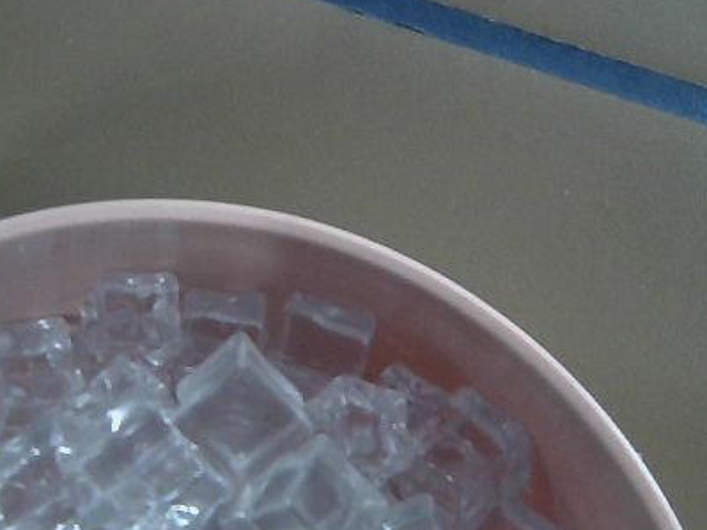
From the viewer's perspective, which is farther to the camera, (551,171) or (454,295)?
(551,171)

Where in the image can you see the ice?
[229,465]

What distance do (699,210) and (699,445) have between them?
0.068 meters

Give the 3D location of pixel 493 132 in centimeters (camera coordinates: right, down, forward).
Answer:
(4.1, -3.9, 23.8)

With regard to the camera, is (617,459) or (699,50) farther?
(699,50)

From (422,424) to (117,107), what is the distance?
130 millimetres

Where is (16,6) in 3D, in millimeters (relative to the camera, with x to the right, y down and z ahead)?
(-100, -77, 240)

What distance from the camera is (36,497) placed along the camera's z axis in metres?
0.178

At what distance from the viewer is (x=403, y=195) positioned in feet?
0.785

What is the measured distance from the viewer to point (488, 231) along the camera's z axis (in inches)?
9.41

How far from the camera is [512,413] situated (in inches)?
7.23

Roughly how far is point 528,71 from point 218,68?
9.1 centimetres

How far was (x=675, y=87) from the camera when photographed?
23.7 cm

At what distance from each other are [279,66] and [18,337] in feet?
0.348

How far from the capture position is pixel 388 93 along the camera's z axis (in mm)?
239

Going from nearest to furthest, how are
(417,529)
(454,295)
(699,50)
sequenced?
(454,295)
(417,529)
(699,50)

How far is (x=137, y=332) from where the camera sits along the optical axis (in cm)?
18.7

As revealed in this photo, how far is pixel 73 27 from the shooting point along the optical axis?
240 millimetres
